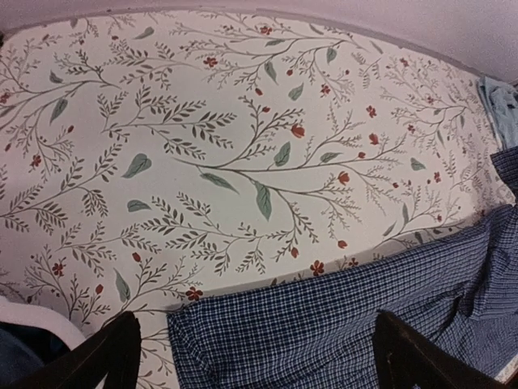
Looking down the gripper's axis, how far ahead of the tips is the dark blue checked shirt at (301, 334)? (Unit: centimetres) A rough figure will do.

I'd say 9 centimetres.

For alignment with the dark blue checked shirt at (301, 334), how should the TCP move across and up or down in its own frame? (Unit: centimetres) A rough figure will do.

You'd move 4 centimetres right and 13 centimetres down.

